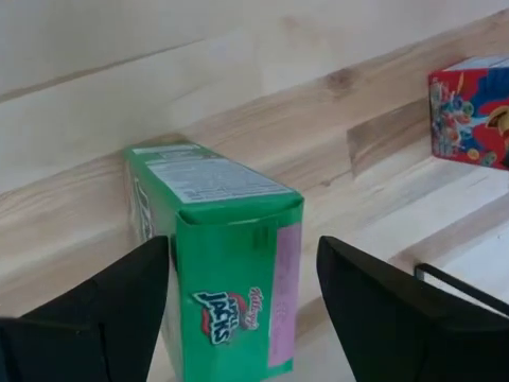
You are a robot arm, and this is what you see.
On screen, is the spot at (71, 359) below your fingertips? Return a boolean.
true
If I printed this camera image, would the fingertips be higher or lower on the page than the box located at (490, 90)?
lower
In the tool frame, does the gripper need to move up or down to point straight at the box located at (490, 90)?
up
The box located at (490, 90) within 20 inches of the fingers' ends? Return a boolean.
true
